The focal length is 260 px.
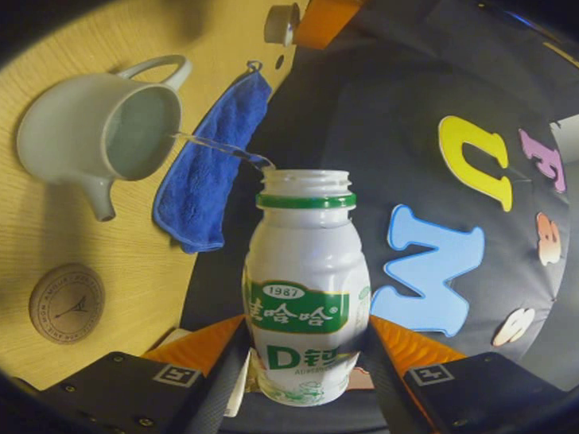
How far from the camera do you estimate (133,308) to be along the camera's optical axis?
274 millimetres

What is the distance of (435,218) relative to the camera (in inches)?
20.72

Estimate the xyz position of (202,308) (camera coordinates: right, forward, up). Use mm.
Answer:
(-174, 472, -202)

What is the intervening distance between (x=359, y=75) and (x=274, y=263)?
31.93 inches

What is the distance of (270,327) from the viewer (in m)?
0.10

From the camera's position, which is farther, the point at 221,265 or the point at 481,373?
the point at 221,265

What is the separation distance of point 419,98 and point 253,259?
0.83 m

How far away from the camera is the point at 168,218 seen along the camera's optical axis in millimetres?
300

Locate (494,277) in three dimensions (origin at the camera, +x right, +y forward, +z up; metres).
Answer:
(0.516, 0.488, -0.151)

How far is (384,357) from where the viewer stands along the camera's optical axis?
0.307ft

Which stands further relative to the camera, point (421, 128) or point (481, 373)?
point (421, 128)

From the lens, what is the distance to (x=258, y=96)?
1.509 ft

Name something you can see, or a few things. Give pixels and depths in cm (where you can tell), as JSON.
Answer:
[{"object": "white bottle", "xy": [307, 284], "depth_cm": 9.6}, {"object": "round cork coaster", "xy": [68, 304]}, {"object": "open white teapot", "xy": [96, 133]}]

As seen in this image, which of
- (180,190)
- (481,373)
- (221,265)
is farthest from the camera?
(221,265)

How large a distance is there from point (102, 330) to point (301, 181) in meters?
0.28

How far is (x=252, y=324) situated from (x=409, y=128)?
2.258ft

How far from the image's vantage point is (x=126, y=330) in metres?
0.26

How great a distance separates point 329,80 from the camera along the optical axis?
68.9cm
